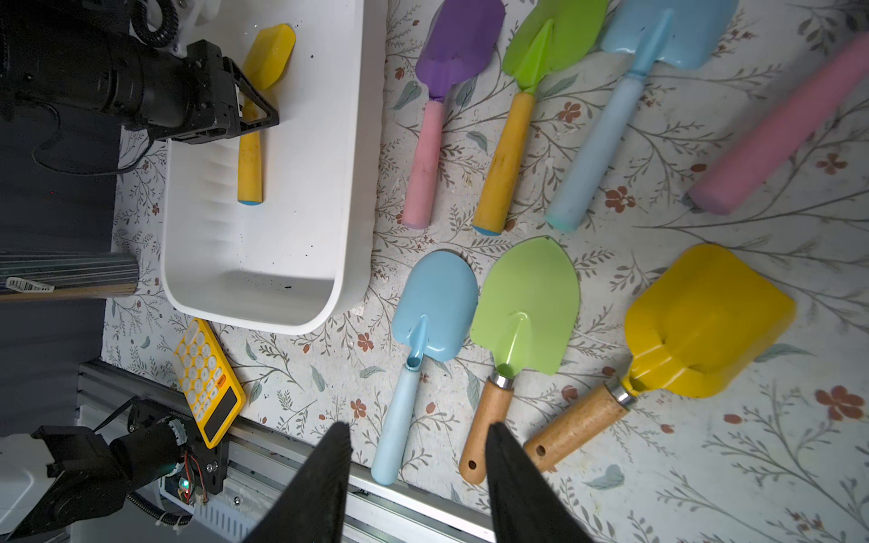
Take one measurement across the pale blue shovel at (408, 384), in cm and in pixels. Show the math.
Actual size ~ 20.1 cm
Opposite edges: (374, 478), (456, 255)
Size in pixels = sqrt((456 - 374)**2 + (478 - 255)**2) = 238 px
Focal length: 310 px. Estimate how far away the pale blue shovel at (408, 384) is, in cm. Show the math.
Distance from the camera = focal length * actual size / size in pixels = 310 * 20.1 / 238 = 26.2 cm
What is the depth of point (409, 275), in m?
0.294
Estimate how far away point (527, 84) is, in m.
0.232
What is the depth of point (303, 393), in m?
0.340
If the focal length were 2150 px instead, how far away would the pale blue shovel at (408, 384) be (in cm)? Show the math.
Distance from the camera = focal length * actual size / size in pixels = 2150 * 20.1 / 238 = 181.6 cm
